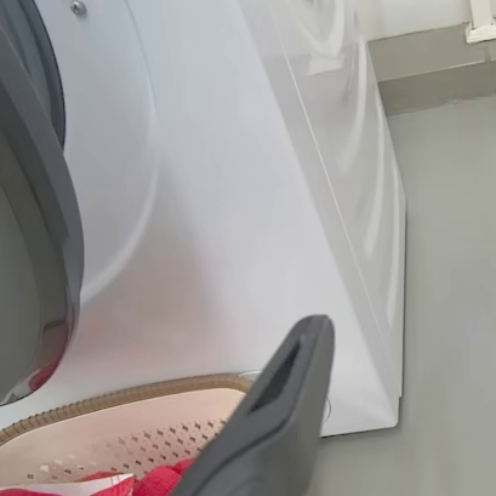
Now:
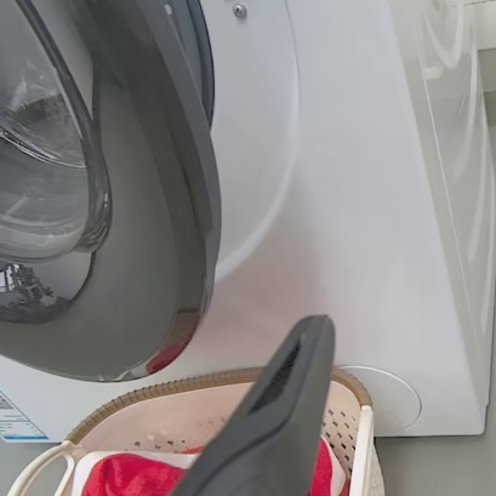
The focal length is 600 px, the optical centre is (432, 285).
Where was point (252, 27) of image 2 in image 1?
[94, 24]
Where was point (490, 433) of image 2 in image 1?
[405, 426]
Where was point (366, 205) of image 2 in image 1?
[243, 205]
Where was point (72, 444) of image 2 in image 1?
out of view
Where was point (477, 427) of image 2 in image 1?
[389, 420]
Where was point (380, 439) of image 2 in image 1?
hidden
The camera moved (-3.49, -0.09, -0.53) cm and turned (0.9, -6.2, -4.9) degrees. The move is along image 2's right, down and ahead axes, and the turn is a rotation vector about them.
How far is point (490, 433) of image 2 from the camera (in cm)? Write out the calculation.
Same point in image 1: (405, 426)
Lens distortion: small
Without the rotation = (405, 426) rotated by (-0.9, 6.2, 4.9) degrees = (458, 436)
Shift in x = 458 - 490 = -32 px
Pixels from centre = 458 - 432 = 26 px
Depth = (focal length * move right - pixels from centre * move ahead) / shift = (600 * (-3.49) - 26 * (-0.53)) / (-32) = (-2094 - (-13.78)) / (-32) = -2080.22 / (-32) = 65.0 cm
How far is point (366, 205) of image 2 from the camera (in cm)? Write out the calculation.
Same point in image 1: (243, 205)
Lens distortion: small
Without the rotation = (243, 205) rotated by (-0.9, 6.2, 4.9) degrees = (319, 204)
Shift in x = 319 - 366 = -47 px
Pixels from centre = 319 - 432 = -113 px
Depth = (focal length * move right - pixels from centre * move ahead) / shift = (600 * (-3.49) - (-113) * (-0.53)) / (-47) = (-2094 - 59.89) / (-47) = -2153.89 / (-47) = 45.8 cm
